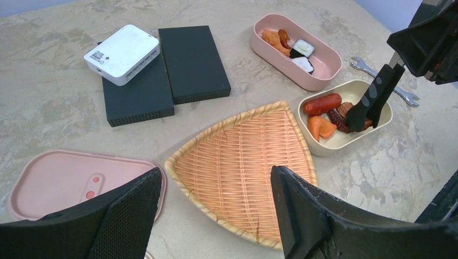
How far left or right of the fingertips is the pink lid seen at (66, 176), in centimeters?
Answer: 21.9 left
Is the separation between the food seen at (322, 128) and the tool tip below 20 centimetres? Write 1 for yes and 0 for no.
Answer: 0
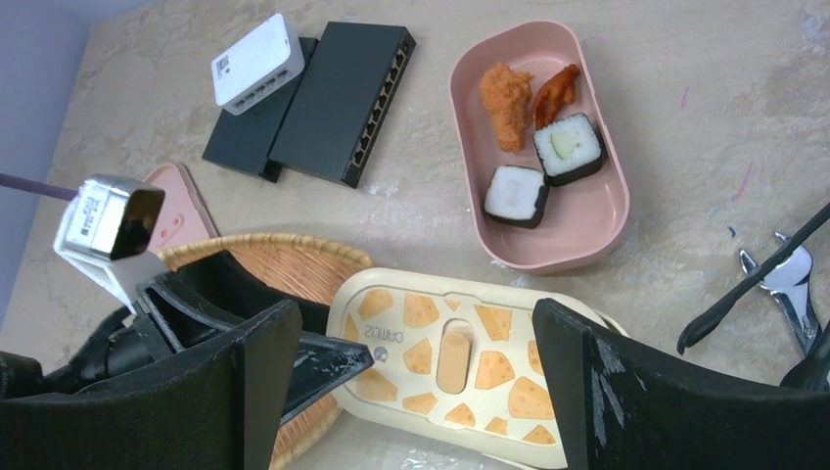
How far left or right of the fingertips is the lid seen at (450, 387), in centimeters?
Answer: 2.0 right
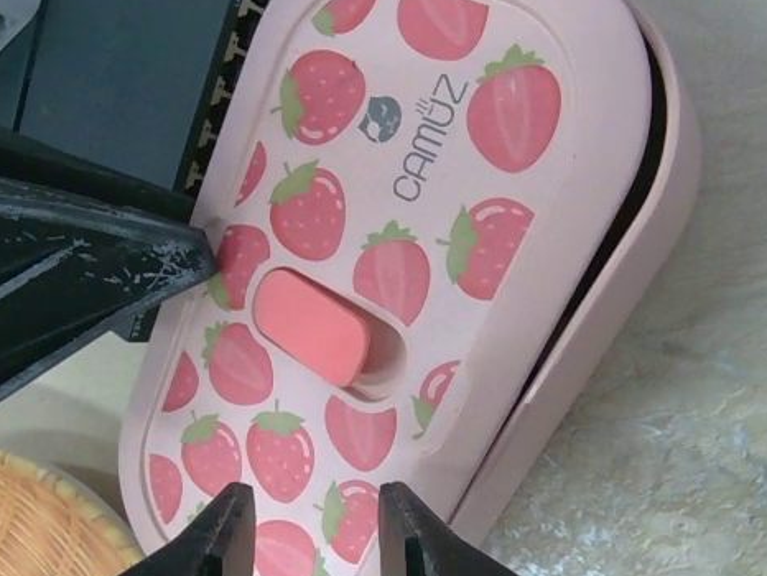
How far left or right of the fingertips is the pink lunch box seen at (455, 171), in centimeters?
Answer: 3.0 right
